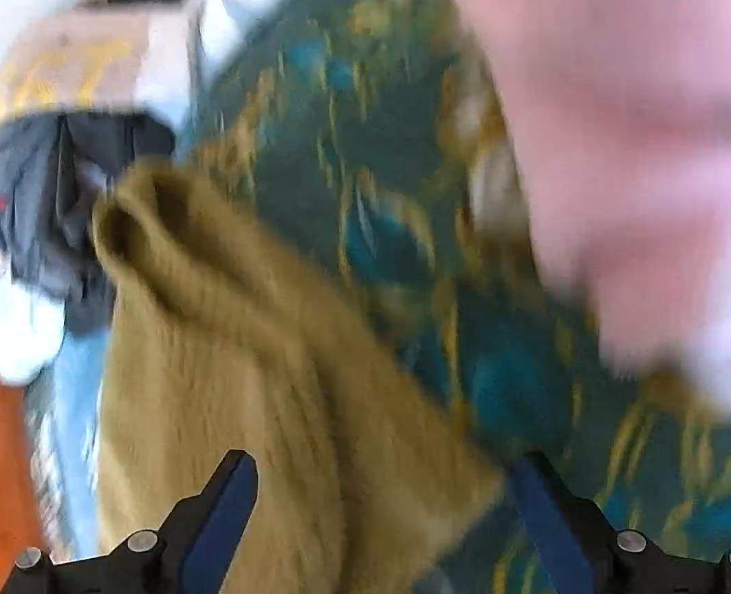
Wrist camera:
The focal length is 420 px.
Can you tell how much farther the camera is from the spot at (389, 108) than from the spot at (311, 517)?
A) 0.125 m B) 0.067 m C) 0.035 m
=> C
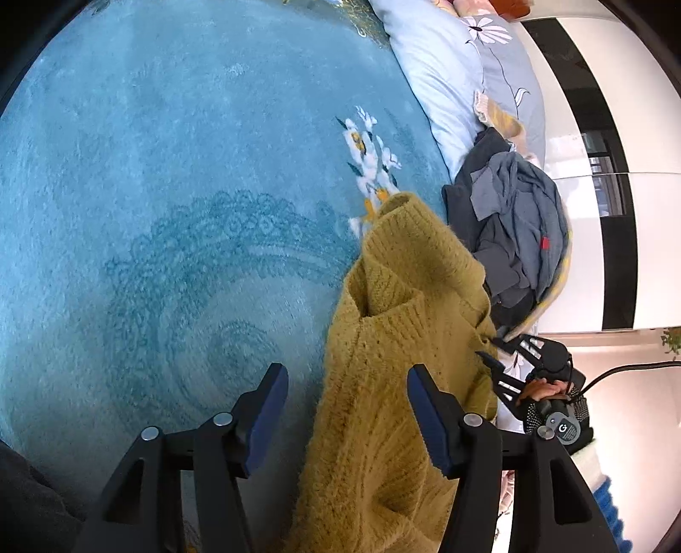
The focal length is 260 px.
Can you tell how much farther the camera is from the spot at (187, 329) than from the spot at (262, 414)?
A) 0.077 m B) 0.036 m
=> B
